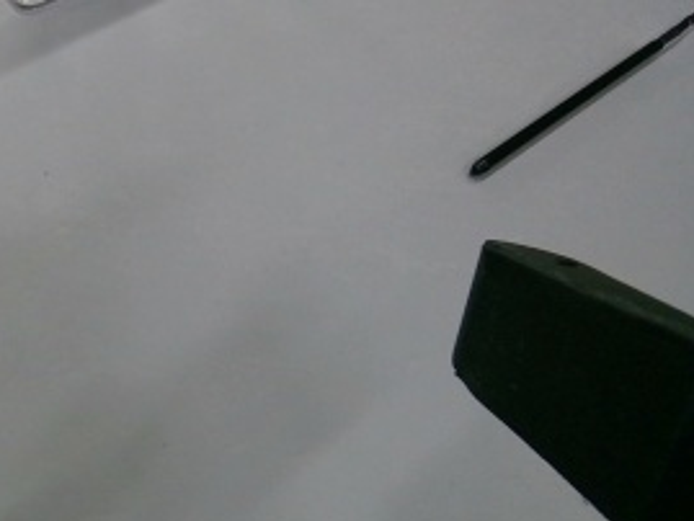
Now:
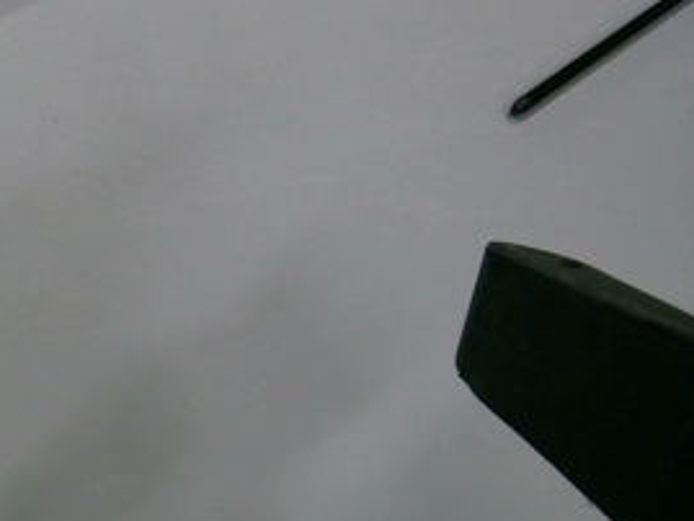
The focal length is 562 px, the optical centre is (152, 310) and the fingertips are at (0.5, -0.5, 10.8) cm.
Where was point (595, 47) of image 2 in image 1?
[549, 112]
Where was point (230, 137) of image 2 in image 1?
[211, 192]
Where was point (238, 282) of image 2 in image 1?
[217, 326]
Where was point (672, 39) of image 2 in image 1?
[617, 107]
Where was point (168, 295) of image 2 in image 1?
[150, 338]
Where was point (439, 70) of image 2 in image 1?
[405, 134]
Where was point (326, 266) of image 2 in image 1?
[301, 311]
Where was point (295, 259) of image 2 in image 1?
[271, 304]
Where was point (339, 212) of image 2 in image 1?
[312, 262]
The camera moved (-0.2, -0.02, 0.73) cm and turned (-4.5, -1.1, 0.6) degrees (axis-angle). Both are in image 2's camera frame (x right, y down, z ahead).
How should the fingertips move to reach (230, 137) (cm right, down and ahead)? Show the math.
In image 1: (211, 192)
Lens distortion: small
Without the rotation = (211, 192) rotated by (4.5, 1.1, -0.6) degrees = (222, 144)
Parallax in x = 222 - 230 = -8 px, too small to triangulate
Depth ≈ 18.7 cm
Right of the camera = (x - centre x) · depth / focal length = (230 - 152) · 18.7 / 562 = 2.6 cm
Down from the camera = (y - centre y) · depth / focal length = (137 - 310) · 18.7 / 562 = -5.8 cm
Offset = (right, down, depth) - fingertips = (2.6, -5.8, 18.7) - (0.5, -0.5, 10.8) = (2.1, -5.3, 7.9) cm
Between the fingers? no
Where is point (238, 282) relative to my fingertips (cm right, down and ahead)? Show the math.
In image 1: (217, 326)
Lens distortion: small
Without the rotation = (217, 326) rotated by (4.5, 1.1, -0.6) degrees = (228, 281)
Parallax in x = 228 - 238 = -10 px
Pixels from centre = 228 - 152 = 76 px
Depth = (focal length · move right - pixels from centre · move ahead) / parallax = (562 · (-0.2) - 76 · 0.73) / (-10) = (-112.4 - 55.48) / (-10) = -167.88 / (-10) = 16.8 cm
Right of the camera = (x - centre x) · depth / focal length = (238 - 152) · 16.8 / 562 = 2.6 cm
Down from the camera = (y - centre y) · depth / focal length = (282 - 310) · 16.8 / 562 = -0.8 cm
Offset = (right, down, depth) - fingertips = (2.6, -0.8, 16.8) - (0.5, -0.5, 10.8) = (2.1, -0.3, 6.0) cm
Between the fingers? no
